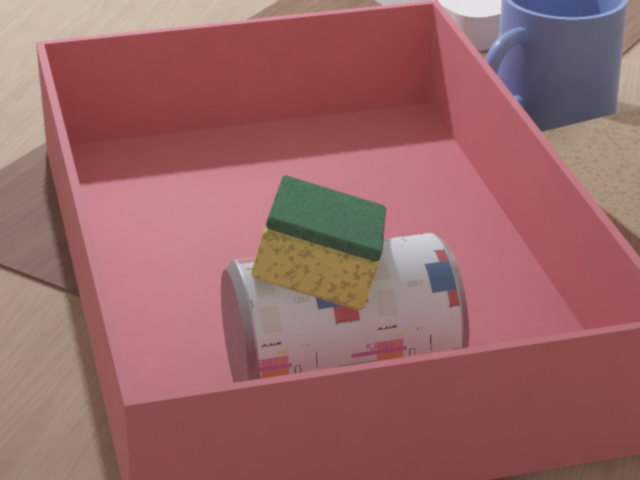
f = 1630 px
In this image, the depth of the point at x=497, y=1 is roughly one hundred twenty-four centimetres.
The actual distance between the mug located at x=561, y=58 and the sponge located at x=321, y=243 is close to thirty-two centimetres.
The distance between the lens and the mug located at x=561, y=58 is one hundred three centimetres.
